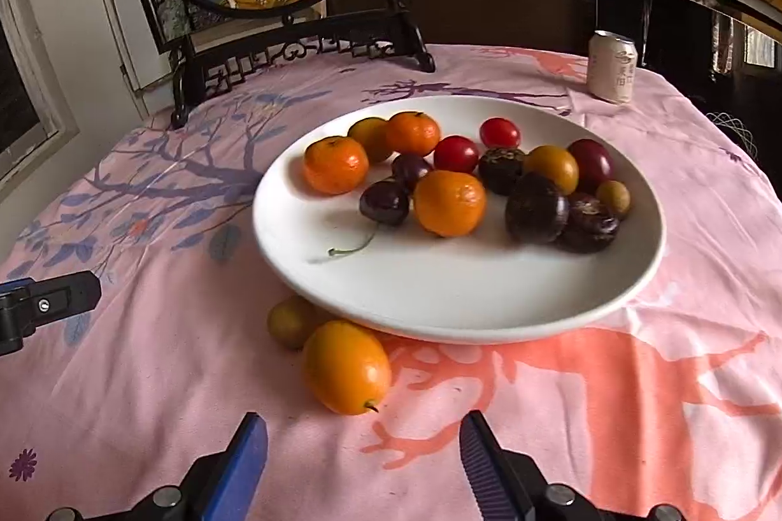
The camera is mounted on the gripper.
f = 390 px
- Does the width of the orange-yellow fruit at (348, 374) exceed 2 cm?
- Yes.
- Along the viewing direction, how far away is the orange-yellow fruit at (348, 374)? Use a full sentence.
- The distance from the camera to the orange-yellow fruit at (348, 374) is 15.0 cm.
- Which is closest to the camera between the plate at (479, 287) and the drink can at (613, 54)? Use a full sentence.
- Weighing the plate at (479, 287) against the drink can at (613, 54) for camera distance, the nearer is the plate.
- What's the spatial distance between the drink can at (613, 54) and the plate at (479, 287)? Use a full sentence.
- Taking depth into account, the drink can at (613, 54) and the plate at (479, 287) are 40.0 cm apart.
